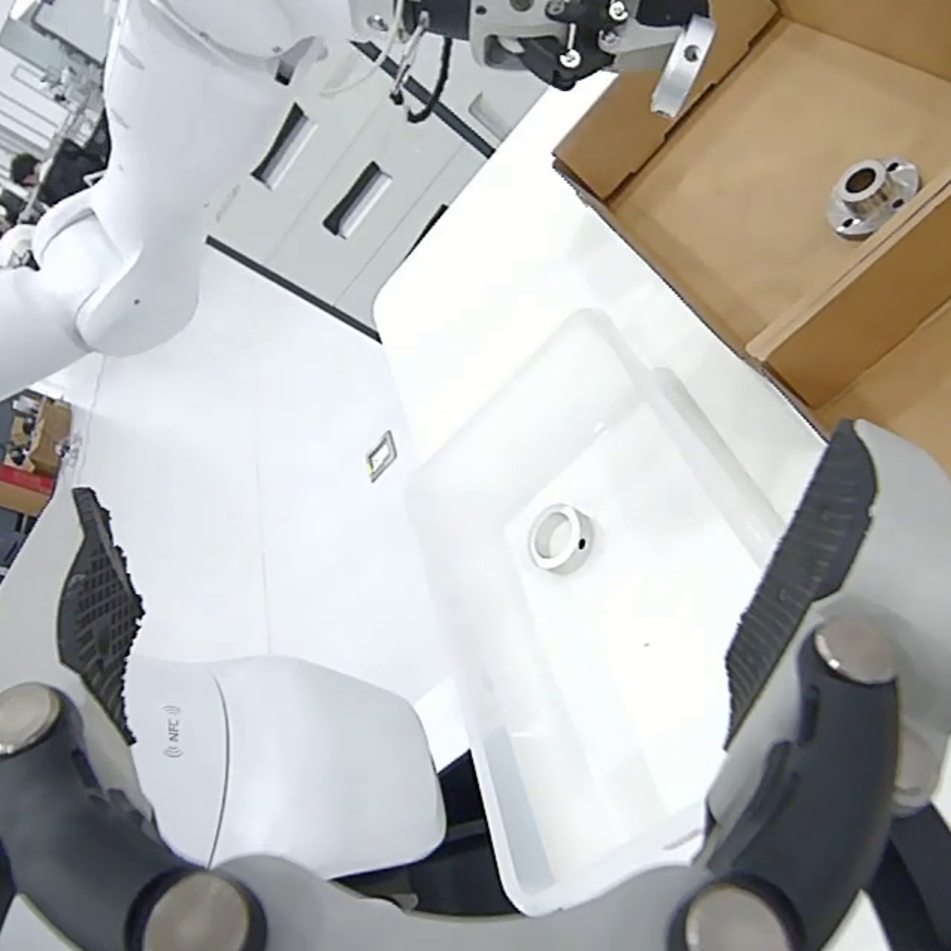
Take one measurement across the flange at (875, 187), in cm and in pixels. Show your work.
Physical span: about 5.8 cm
Edge pixels: (832, 227), (905, 161)
Apparent span = sqrt((905 - 832)^2 + (227 - 161)^2) = 98 px
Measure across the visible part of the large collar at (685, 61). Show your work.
Physical span: about 5.1 cm
Edge pixels: (662, 116), (704, 17)
Apparent span = sqrt((704 - 662)^2 + (116 - 17)^2) = 108 px
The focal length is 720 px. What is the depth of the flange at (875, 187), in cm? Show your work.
Depth = focal length * physical span / apparent span = 720 * 5.8 / 98 = 42.6 cm
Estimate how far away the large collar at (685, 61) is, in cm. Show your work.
Depth = focal length * physical span / apparent span = 720 * 5.1 / 108 = 34.0 cm
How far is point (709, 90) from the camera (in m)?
0.593
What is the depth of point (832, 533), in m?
0.086
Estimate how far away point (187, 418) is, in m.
3.838
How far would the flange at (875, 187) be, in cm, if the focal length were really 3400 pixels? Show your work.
Depth = focal length * physical span / apparent span = 3400 * 5.8 / 98 = 201.2 cm
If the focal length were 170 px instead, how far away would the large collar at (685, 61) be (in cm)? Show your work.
Depth = focal length * physical span / apparent span = 170 * 5.1 / 108 = 8.0 cm
